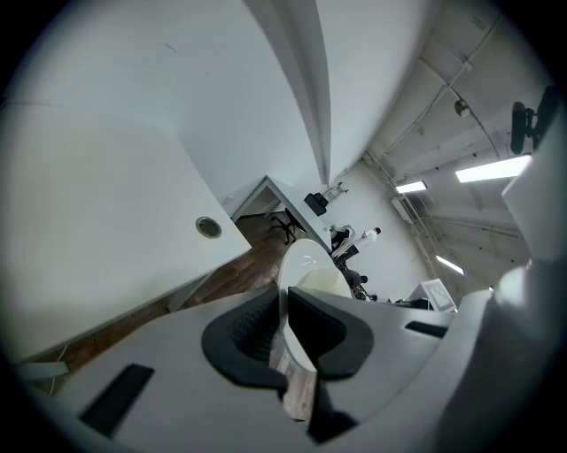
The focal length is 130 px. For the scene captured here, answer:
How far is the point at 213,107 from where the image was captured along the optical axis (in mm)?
445

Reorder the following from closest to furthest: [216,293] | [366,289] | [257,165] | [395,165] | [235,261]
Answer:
[216,293] → [257,165] → [235,261] → [395,165] → [366,289]

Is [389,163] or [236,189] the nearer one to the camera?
[236,189]

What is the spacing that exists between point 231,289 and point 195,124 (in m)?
1.134

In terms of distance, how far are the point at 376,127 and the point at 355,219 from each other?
10.114 ft

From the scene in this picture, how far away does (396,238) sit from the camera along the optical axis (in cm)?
391.4

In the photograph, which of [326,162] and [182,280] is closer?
[182,280]

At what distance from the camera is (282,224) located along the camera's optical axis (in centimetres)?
251.8

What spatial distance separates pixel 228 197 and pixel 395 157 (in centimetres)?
406.1

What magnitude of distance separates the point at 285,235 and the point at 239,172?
1711mm

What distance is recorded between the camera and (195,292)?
0.752 metres

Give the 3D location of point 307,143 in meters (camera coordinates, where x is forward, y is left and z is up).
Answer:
(1.314, -0.273, 0.846)

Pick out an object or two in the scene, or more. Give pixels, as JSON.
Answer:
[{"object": "food", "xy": [327, 282]}]

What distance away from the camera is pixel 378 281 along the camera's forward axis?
4.147 m

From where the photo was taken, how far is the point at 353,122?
1.154 m

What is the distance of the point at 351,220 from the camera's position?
4438mm

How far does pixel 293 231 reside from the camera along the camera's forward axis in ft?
8.698

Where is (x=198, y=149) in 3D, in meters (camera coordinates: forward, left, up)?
(0.585, 0.440, 0.378)
